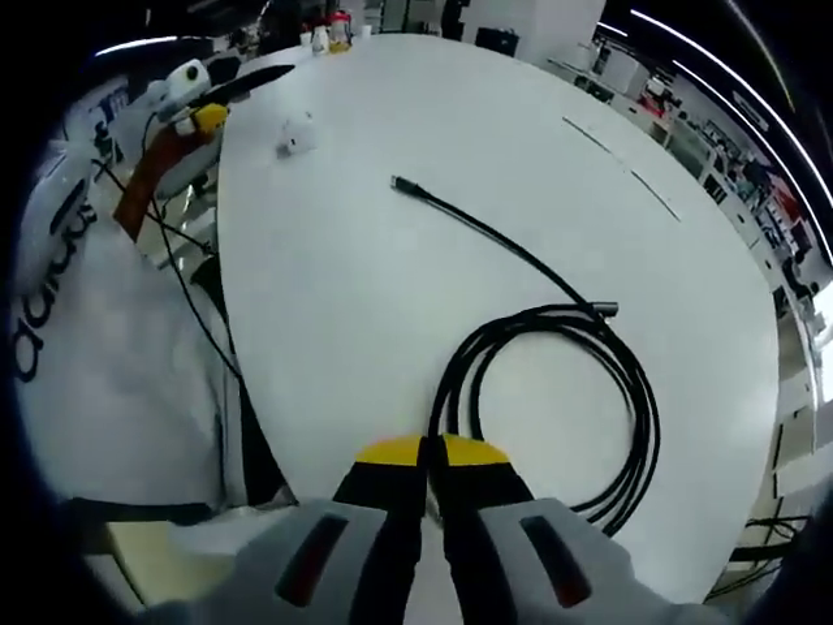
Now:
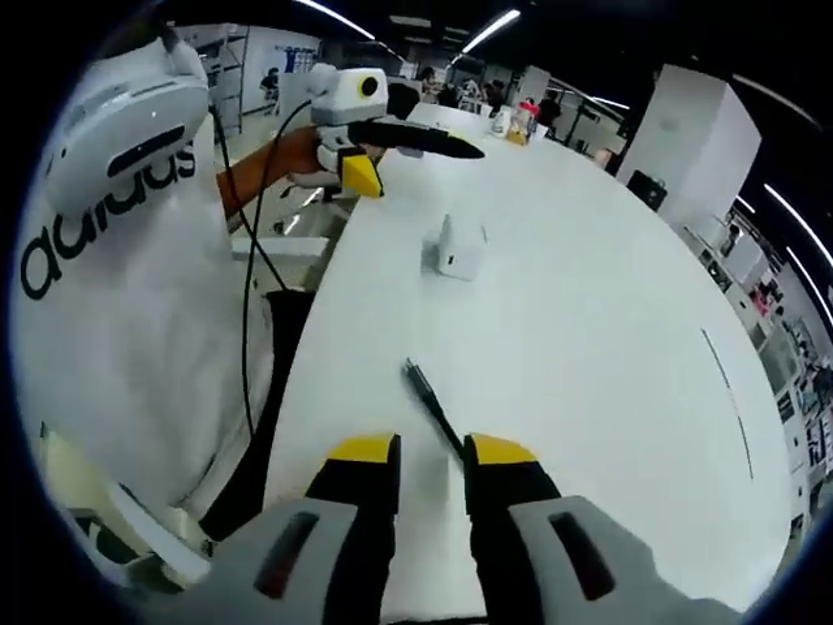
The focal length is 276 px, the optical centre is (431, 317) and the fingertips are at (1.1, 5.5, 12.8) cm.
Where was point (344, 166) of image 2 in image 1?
[198, 118]
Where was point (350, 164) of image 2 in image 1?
[203, 113]
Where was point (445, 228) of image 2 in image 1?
[285, 129]
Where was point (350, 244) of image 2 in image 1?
[227, 187]
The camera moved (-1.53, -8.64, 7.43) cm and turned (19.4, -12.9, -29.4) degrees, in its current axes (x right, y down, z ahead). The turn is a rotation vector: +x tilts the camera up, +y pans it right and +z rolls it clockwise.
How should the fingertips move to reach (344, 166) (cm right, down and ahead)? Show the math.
Match in image 1: (198, 118)
Lens distortion: too large to triangulate
Depth ≈ 19.1 cm
Right of the camera ≈ -7.1 cm
Down from the camera ≈ -12.3 cm
From the fingertips = (right, down, depth) - fingertips = (-7.1, -12.3, 19.1) - (1.1, 5.5, 12.8) = (-8.2, -17.8, 6.3) cm
If I closed now, would that point be between the fingertips? no
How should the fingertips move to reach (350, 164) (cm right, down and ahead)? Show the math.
Match in image 1: (203, 113)
Lens distortion: too large to triangulate
Depth ≈ 18.7 cm
Right of the camera ≈ -6.4 cm
Down from the camera ≈ -12.1 cm
From the fingertips = (right, down, depth) - fingertips = (-6.4, -12.1, 18.7) - (1.1, 5.5, 12.8) = (-7.5, -17.6, 5.9) cm
If I closed now, would that point be between the fingertips? no
